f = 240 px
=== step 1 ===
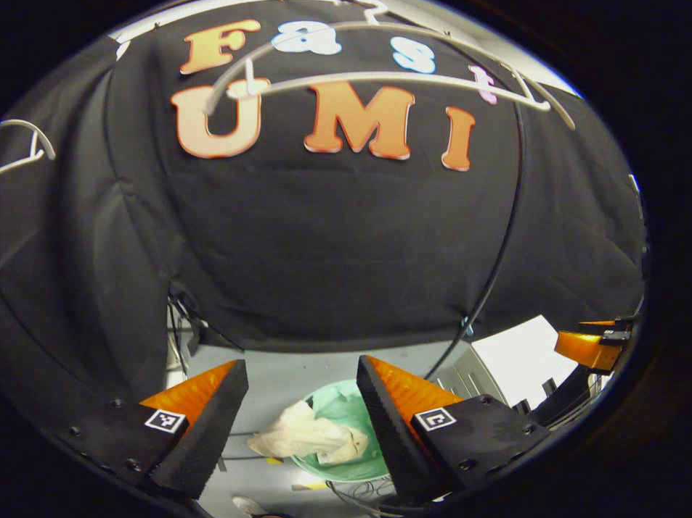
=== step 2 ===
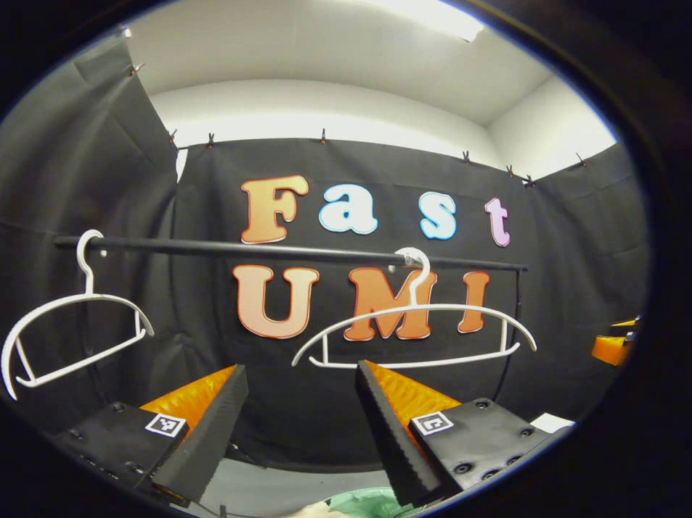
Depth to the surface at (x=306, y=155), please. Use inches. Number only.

36.2

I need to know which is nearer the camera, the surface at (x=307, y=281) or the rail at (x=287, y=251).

rail at (x=287, y=251)

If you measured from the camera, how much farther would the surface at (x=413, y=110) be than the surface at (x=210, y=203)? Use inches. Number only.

28.3

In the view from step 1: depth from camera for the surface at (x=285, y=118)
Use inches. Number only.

19.1

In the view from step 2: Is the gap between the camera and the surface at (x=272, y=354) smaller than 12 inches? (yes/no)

no

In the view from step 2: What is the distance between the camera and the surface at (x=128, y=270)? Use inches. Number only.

20.2

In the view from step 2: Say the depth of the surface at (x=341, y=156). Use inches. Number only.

37.2

